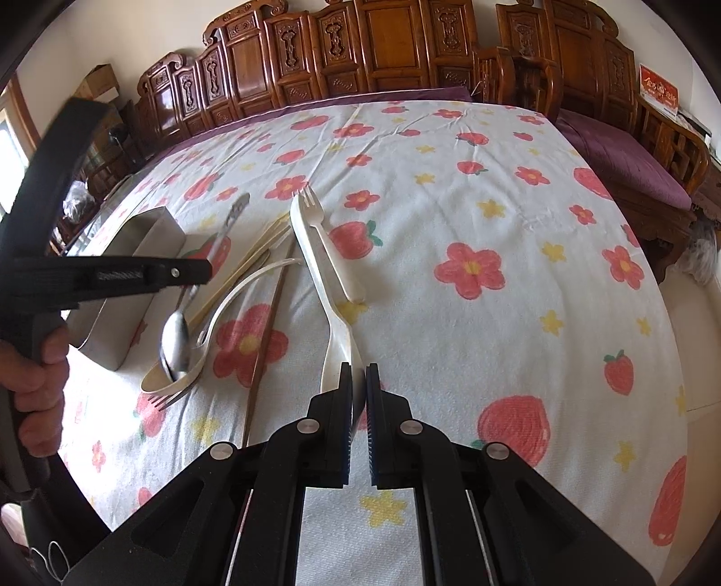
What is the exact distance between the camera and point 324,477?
2.62 inches

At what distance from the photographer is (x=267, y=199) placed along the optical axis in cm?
31.2

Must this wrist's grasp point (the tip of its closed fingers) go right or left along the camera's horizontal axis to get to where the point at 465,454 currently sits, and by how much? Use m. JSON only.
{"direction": "right", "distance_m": 0.032}

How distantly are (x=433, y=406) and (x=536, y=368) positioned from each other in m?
0.073

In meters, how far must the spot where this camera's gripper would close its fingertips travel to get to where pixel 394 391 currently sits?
0.042

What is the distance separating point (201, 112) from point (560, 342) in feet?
5.904

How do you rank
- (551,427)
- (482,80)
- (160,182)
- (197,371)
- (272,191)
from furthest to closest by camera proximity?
(482,80)
(160,182)
(272,191)
(197,371)
(551,427)

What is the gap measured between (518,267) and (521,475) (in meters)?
0.180

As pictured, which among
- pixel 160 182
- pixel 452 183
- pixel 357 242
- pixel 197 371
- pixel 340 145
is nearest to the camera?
pixel 197 371

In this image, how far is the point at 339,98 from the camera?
0.915 m

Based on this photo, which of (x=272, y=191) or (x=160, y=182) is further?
(x=160, y=182)

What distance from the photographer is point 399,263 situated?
0.713 ft

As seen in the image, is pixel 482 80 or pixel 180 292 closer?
pixel 180 292

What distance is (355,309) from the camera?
20.0 centimetres

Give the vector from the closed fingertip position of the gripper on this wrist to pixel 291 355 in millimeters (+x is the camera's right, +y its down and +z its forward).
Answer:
(-48, 0, 58)

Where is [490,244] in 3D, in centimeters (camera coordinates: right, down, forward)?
(11.2, -5.1, 21.2)

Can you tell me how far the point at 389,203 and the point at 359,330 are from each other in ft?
0.467

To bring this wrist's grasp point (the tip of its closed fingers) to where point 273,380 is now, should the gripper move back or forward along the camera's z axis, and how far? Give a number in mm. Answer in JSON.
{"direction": "forward", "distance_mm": 50}

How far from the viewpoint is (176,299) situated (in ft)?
0.806

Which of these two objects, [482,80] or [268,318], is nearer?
[268,318]

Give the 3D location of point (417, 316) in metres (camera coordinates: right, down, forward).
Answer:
(0.041, 0.008, 0.188)

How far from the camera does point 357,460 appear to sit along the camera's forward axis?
14.2 cm

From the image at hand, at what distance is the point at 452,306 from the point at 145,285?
18.5 cm

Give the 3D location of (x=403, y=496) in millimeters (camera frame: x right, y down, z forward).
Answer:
(25, 106, 126)

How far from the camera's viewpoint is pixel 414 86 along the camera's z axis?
870 millimetres

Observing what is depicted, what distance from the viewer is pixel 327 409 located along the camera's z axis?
0.303ft

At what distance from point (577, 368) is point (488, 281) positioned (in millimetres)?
94
